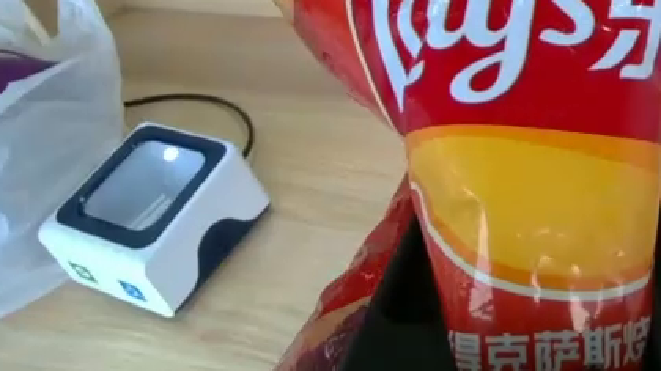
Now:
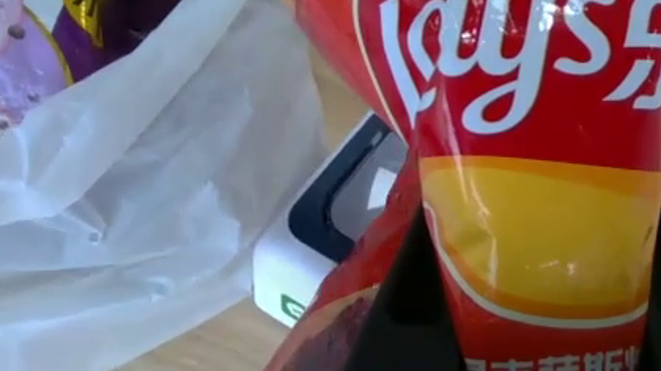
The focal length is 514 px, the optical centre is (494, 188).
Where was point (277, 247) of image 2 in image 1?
[47, 229]
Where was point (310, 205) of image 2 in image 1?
[71, 203]
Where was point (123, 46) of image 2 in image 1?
out of view
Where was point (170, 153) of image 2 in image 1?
out of view
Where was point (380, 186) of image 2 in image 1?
[118, 184]
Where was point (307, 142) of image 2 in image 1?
[83, 172]
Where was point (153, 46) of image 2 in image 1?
out of view
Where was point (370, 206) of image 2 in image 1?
[109, 196]
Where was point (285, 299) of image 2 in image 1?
[72, 264]
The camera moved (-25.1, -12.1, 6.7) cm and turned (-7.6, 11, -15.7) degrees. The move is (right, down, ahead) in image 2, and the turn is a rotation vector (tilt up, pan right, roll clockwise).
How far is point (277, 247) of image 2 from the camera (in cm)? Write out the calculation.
Same point in image 1: (47, 229)
Lens distortion: small
Corrected for the turn = (47, 229) rotated by (7.6, -11, 15.7) degrees = (-155, -5)
Disparity in x = -155 - 277 = -432 px
Pixels from centre = -155 - 494 = -649 px
Depth = (focal length * move right - pixels from centre * move ahead) / disparity = (514 * (-25.1) - (-649) * 6.7) / (-432) = (-12901.4 - (-4348.3)) / (-432) = -8553.1 / (-432) = 19.8 cm
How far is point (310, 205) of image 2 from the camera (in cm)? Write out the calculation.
Same point in image 1: (71, 203)
Lens distortion: small
Corrected for the turn = (71, 203) rotated by (7.6, -11, 15.7) degrees = (-115, -28)
Disparity in x = -115 - 310 = -425 px
Pixels from centre = -115 - 494 = -609 px
Depth = (focal length * move right - pixels from centre * move ahead) / disparity = (514 * (-25.1) - (-609) * 6.7) / (-425) = (-12901.4 - (-4080.3)) / (-425) = -8821.1 / (-425) = 20.8 cm
